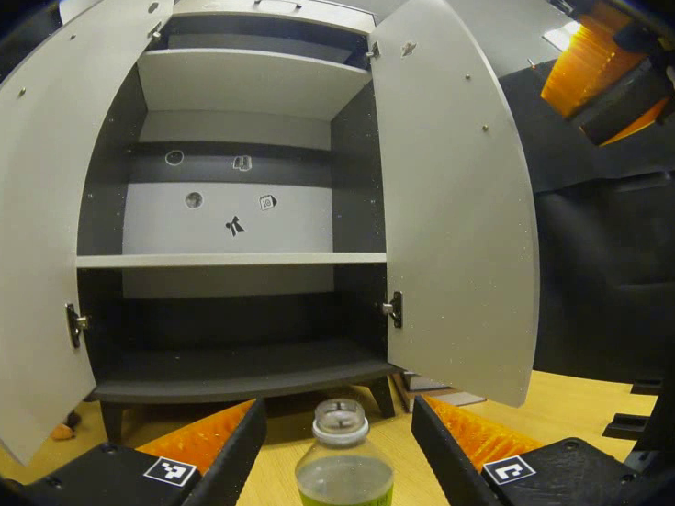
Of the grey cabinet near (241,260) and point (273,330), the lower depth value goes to the grey cabinet near (241,260).
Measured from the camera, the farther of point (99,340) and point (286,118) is point (286,118).
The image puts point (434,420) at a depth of 0.109 m.
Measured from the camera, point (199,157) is 0.579 m away.
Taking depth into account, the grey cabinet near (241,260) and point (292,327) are 0.331 m apart.
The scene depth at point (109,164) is 0.370 m.
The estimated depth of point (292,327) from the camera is 0.629 m.
